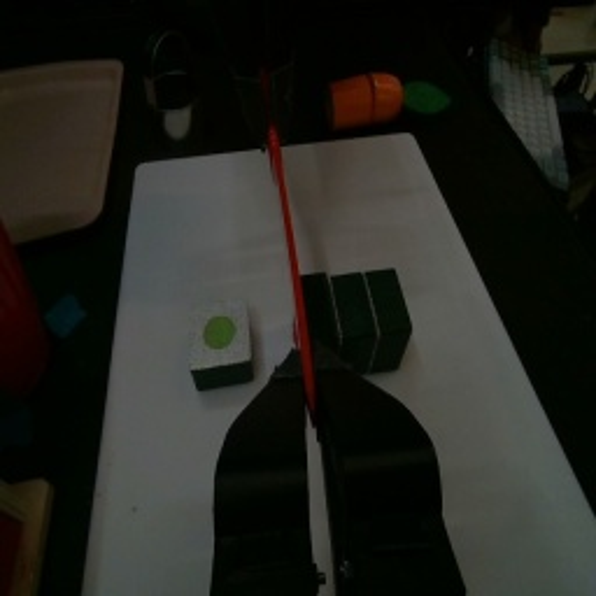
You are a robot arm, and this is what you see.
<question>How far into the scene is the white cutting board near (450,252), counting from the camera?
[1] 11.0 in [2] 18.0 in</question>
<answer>1</answer>
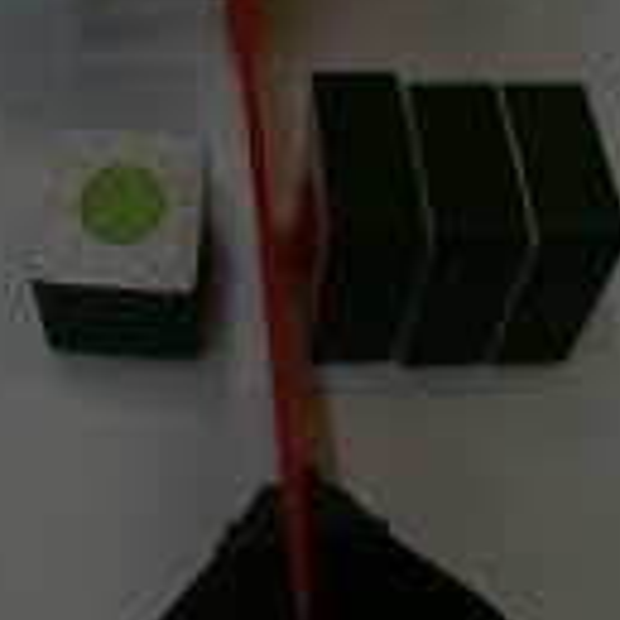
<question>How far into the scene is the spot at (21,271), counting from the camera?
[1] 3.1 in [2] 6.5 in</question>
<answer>2</answer>
